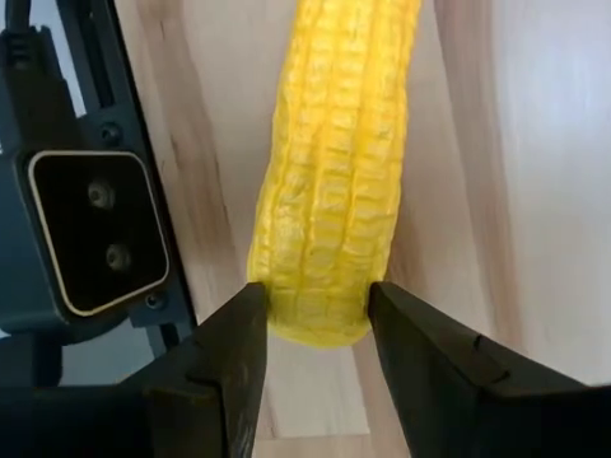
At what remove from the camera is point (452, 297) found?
0.400ft

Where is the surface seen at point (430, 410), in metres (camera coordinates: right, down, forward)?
(0.022, 0.032, 0.074)

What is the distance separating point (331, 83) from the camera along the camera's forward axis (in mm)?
96

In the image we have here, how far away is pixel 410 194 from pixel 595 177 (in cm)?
4.6

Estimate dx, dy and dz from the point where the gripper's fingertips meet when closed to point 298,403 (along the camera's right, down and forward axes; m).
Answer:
(-0.006, 0.039, 0.027)

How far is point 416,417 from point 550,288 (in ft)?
0.203

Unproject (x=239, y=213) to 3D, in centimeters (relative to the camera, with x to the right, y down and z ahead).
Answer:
(-2.1, -0.5, 12.9)

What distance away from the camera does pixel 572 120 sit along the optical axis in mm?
109

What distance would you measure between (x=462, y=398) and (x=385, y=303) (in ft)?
0.108

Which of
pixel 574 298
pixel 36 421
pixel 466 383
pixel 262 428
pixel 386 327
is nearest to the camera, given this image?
pixel 36 421

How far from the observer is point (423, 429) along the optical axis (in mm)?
78

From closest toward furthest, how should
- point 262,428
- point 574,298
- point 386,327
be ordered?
point 386,327 → point 574,298 → point 262,428

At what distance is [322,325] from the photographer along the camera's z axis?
0.343 ft

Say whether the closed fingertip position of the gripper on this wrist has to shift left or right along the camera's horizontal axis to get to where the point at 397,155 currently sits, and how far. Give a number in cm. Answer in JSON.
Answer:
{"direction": "right", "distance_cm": 1.8}

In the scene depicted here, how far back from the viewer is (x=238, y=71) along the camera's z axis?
0.122 meters

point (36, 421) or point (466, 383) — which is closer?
point (36, 421)

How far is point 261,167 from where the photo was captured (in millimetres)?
126

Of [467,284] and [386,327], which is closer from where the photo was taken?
[386,327]

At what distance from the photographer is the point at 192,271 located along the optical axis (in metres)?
0.136

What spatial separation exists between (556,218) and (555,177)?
0.43 inches

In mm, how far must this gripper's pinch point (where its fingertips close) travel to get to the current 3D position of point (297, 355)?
33

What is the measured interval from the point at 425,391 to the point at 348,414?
6.6cm

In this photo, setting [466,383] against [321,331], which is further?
[321,331]

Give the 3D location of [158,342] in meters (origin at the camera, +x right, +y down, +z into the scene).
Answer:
(-0.050, 0.039, 0.138)

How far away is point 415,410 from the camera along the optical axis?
3.18 inches

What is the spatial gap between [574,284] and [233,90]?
0.110 m

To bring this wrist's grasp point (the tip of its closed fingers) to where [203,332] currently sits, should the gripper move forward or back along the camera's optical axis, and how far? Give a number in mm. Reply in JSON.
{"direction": "back", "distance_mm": 35}
